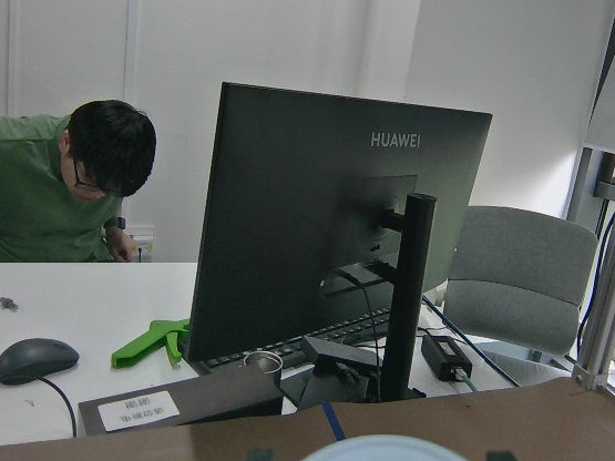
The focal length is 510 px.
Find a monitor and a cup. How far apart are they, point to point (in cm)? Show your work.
Monitor: at (310, 167), depth ≈ 59.5 cm
Cup: at (266, 360), depth ≈ 76.0 cm
Difference across the image ≈ 28.8 cm
Depth difference = 76.0 - 59.5 = 16.5 cm
Straight-line distance = √(difference across the image² + depth difference²) = √(28.8² + 16.5²) = 33.2 cm
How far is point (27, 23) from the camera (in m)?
1.97
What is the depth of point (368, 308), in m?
0.76
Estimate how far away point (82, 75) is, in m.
2.09
